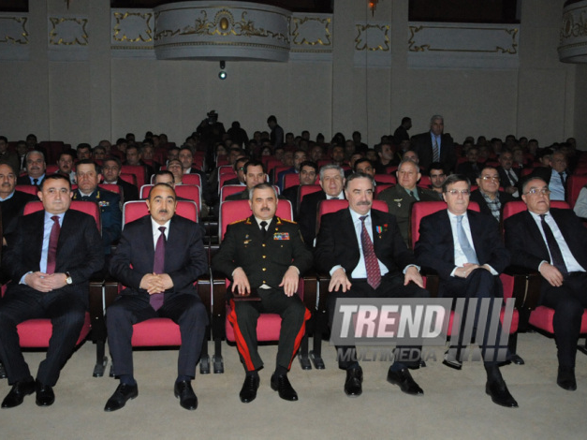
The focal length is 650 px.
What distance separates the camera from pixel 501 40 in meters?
14.0

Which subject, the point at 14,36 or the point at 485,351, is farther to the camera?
the point at 14,36

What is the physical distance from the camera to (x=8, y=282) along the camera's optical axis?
3590 millimetres

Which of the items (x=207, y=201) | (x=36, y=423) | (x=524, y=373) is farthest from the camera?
(x=207, y=201)

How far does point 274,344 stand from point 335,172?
5.13ft

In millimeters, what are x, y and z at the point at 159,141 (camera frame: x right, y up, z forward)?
(-2392, 1397, 11603)

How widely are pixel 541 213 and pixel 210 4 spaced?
9.14m

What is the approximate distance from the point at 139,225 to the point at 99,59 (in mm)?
10864

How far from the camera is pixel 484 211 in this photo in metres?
4.60

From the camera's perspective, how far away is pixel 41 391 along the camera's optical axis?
124 inches

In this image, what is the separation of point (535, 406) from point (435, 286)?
770mm

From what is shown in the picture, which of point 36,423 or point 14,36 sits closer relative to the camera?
point 36,423

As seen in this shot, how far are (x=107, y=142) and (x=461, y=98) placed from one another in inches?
317

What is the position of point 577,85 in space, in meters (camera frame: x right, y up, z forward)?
(6.23, 2.95, 14.24)

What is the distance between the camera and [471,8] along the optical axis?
565 inches

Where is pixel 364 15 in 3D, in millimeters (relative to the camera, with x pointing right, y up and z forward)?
(1489, 4280, 13573)

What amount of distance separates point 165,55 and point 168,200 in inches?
371

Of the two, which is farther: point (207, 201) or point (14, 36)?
point (14, 36)

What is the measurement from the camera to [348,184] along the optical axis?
12.4ft

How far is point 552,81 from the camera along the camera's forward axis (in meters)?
14.3

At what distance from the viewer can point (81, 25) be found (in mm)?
13172

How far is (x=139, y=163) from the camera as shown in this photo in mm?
7260

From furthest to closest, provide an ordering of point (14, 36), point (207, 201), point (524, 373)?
1. point (14, 36)
2. point (207, 201)
3. point (524, 373)
